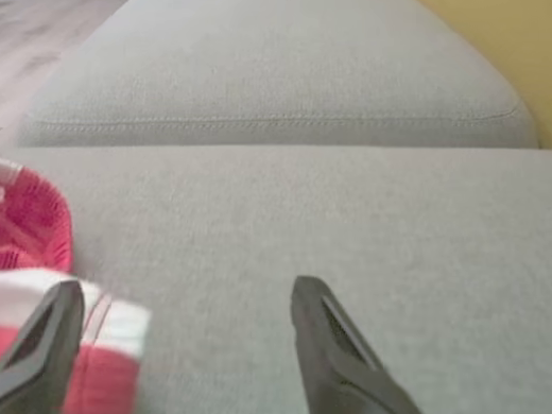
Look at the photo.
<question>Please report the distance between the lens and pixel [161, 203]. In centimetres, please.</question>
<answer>28.8 centimetres</answer>
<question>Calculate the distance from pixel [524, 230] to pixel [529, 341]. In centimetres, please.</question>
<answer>8.4 centimetres</answer>
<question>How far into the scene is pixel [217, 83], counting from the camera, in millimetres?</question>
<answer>558 millimetres</answer>
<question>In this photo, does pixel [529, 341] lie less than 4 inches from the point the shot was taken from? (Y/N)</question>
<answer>N</answer>
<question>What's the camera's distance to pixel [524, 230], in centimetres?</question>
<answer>28.2 centimetres</answer>
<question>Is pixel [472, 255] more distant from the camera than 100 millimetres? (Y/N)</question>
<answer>Y</answer>
